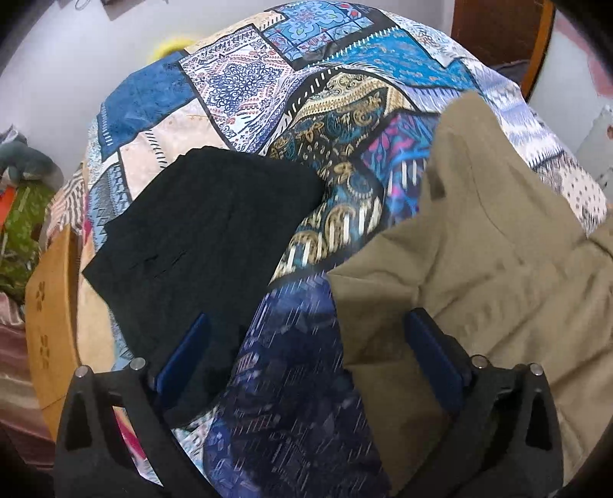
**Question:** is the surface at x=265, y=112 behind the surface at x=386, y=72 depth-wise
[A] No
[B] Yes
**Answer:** [B] Yes

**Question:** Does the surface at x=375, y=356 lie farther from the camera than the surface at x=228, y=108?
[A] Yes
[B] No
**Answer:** [B] No

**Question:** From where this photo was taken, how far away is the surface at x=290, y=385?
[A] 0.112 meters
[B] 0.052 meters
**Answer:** [A] 0.112 meters

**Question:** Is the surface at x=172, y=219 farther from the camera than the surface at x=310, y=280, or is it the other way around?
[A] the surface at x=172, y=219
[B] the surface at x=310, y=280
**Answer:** [A] the surface at x=172, y=219

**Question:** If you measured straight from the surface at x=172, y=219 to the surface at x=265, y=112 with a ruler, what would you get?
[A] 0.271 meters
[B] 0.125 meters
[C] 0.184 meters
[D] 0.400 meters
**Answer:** [C] 0.184 meters

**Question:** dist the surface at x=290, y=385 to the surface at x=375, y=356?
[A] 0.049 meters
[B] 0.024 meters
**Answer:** [A] 0.049 meters

